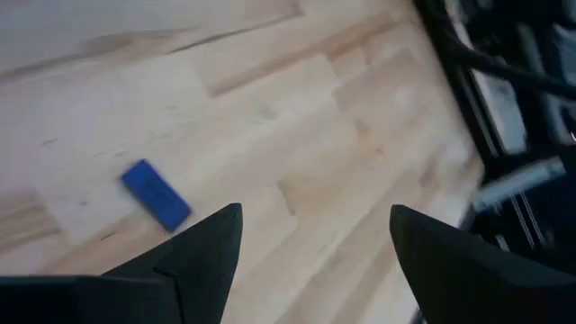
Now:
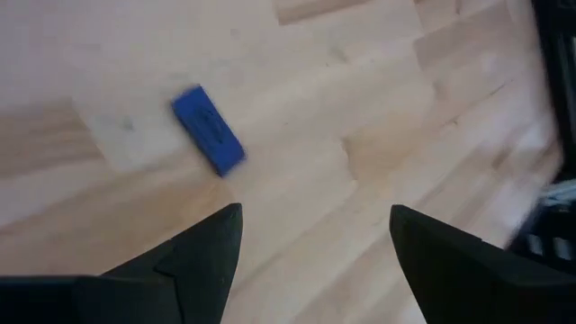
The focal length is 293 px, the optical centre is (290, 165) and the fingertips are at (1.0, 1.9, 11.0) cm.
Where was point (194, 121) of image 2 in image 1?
[142, 189]
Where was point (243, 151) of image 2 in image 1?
[188, 206]
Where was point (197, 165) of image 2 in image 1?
[147, 224]
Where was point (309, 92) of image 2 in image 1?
[242, 147]
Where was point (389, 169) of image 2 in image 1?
[326, 201]
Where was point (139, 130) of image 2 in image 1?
[94, 203]
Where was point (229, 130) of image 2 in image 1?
[173, 191]
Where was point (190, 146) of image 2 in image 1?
[140, 209]
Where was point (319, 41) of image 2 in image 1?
[248, 105]
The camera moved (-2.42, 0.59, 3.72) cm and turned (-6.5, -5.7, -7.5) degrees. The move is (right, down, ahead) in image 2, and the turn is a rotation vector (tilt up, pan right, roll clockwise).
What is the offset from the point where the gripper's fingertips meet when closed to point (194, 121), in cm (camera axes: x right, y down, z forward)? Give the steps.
Same point in image 1: (142, 189)
Lens distortion: small
Corrected for the turn = (142, 189) rotated by (6.5, 5.7, 7.5) degrees = (177, 139)
Disparity in y = 139 − 121 = 18 px
Pixels from centre = 139 − 165 = -26 px
Depth = (focal length × move down − pixels from centre × move ahead) / disparity = (293 × 0.59 − (-26) × 3.72) / 18 = (172.87 − (-96.72)) / 18 = 269.59 / 18 = 15.0 cm
Right of the camera = (x − centre x) × depth / focal length = (194 − 290) × 15.0 / 293 = -4.9 cm
Down from the camera = (y − centre y) × depth / focal length = (121 − 165) × 15.0 / 293 = -2.3 cm
Offset = (right, down, depth) − fingertips = (-4.9, -2.3, 15.0) − (1.0, 1.9, 11.0) = (-5.9, -4.2, 4.0) cm
If I closed now, would that point be between the fingertips? no
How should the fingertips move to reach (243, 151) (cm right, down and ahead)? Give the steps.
Same point in image 1: (188, 206)
Lens distortion: small
Corrected for the turn = (188, 206) rotated by (6.5, 5.7, 7.5) degrees = (218, 161)
Disparity in x = 218 − 243 = -25 px
Pixels from centre = 218 − 290 = -72 px
Depth = (focal length × move right − pixels from centre × move ahead) / disparity = (293 × (-2.42) − (-72) × 3.72) / (-25) = (-709.06 − (-267.84)) / (-25) = -441.22 / (-25) = 17.6 cm
Right of the camera = (x − centre x) × depth / focal length = (243 − 290) × 17.6 / 293 = -2.8 cm
Down from the camera = (y − centre y) × depth / focal length = (151 − 165) × 17.6 / 293 = -0.8 cm
Offset = (right, down, depth) − fingertips = (-2.8, -0.8, 17.6) − (1.0, 1.9, 11.0) = (-3.8, -2.7, 6.6) cm
If I closed now, would that point be between the fingertips? no
